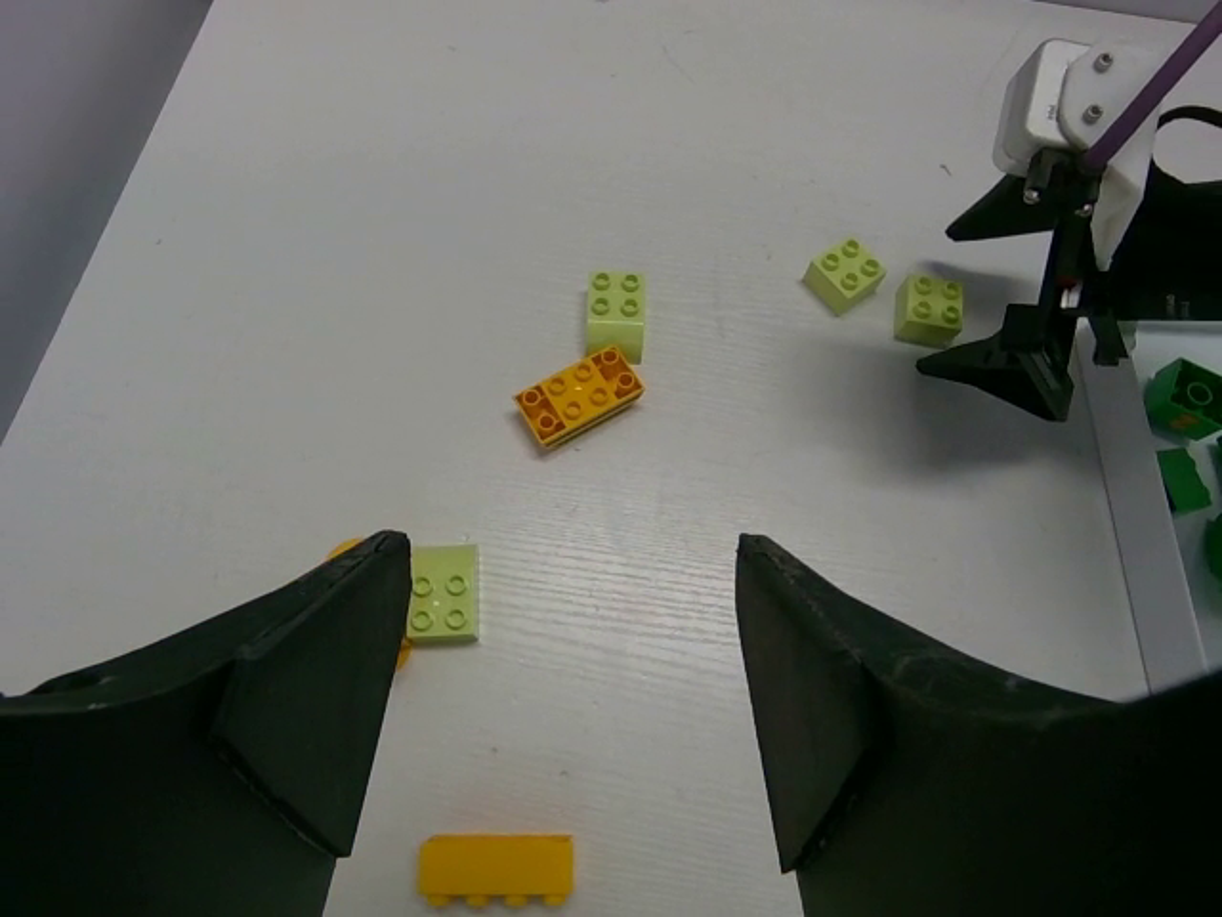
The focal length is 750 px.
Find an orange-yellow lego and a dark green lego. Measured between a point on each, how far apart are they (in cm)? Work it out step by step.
Orange-yellow lego: at (472, 868), depth ≈ 30.6 cm
Dark green lego: at (1180, 392), depth ≈ 40.5 cm
Difference across the image ≈ 42.3 cm
Depth difference = 40.5 - 30.6 = 9.9 cm
Total distance = √(difference across the image² + depth difference²) = √(42.3² + 9.9²) = 43.4 cm
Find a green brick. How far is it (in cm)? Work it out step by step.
Position in the image: (617, 295)
Edge pixels: (614, 345), (618, 274)
Size in pixels = √((618 - 614)² + (345 - 274)²) = 71 px
True size ≈ 4.1 cm
Depth = focal length · true size / size in pixels = 750 · 4.1 / 71 = 43.3 cm
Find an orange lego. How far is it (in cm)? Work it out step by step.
Position in the image: (587, 392)
Edge pixels: (527, 424), (630, 370)
Size in pixels = √((630 - 527)² + (424 - 370)²) = 116 px
True size ≈ 6.2 cm
Depth = focal length · true size / size in pixels = 750 · 6.2 / 116 = 40.1 cm
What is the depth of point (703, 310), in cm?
43.8
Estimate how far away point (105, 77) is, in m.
0.49
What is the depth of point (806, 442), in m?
0.41
